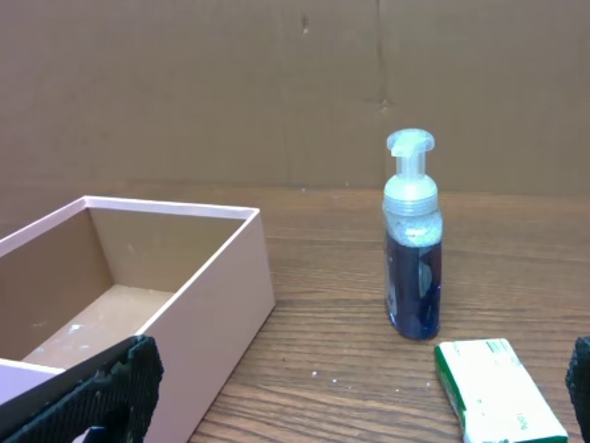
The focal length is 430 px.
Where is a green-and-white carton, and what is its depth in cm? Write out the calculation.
Location: (501, 409)
Edges: (455, 411), (532, 381)
Span in the image = √((532 − 455)² + (411 − 381)²) = 83 px
True span ≈ 5.5 cm
Depth = focal length × true span / span in the image = 430 × 5.5 / 83 = 28.5 cm
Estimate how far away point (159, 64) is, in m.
0.63
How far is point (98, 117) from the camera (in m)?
0.69
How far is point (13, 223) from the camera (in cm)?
60.5
